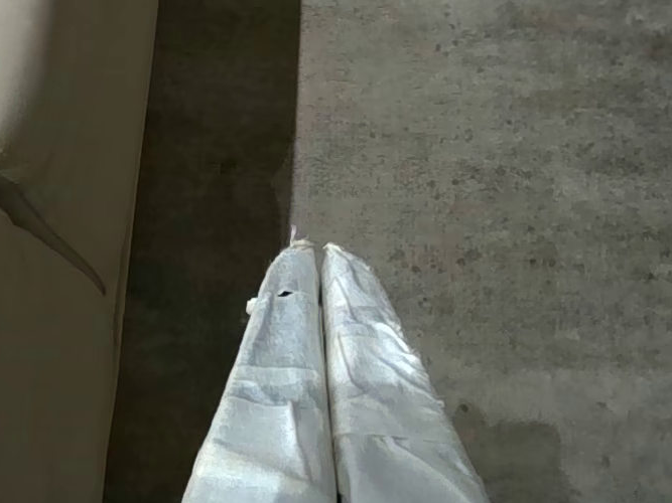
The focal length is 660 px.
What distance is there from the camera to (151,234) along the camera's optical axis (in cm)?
67.5

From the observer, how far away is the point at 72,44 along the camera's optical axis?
11.98 inches

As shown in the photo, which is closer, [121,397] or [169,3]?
[121,397]

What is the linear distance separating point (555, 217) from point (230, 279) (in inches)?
13.59

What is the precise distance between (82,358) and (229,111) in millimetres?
406

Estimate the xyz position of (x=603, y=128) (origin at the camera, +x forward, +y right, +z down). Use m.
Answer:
(0.756, 0.283, -0.130)

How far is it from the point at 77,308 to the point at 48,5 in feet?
0.581

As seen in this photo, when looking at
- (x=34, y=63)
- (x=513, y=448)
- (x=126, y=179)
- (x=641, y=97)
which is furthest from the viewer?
(x=641, y=97)

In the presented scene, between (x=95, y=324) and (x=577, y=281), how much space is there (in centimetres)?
49.2

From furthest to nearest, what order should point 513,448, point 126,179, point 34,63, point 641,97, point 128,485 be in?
point 641,97
point 513,448
point 128,485
point 126,179
point 34,63

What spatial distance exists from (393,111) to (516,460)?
384mm

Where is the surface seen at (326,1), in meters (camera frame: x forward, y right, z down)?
(0.776, -0.014, -0.284)

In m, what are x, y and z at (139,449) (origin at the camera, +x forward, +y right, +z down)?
(0.610, -0.192, 0.194)

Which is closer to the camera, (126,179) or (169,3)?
(126,179)

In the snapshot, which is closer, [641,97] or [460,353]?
[460,353]

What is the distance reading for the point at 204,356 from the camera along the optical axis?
2.112 ft

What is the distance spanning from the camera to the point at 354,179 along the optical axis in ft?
2.344

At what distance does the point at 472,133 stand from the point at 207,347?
366 millimetres

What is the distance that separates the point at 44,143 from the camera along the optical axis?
290 mm

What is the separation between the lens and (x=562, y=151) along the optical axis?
0.744 metres

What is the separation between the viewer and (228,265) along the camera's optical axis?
2.213 ft

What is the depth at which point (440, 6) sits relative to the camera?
2.578 ft

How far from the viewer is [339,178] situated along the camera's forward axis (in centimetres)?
71.4
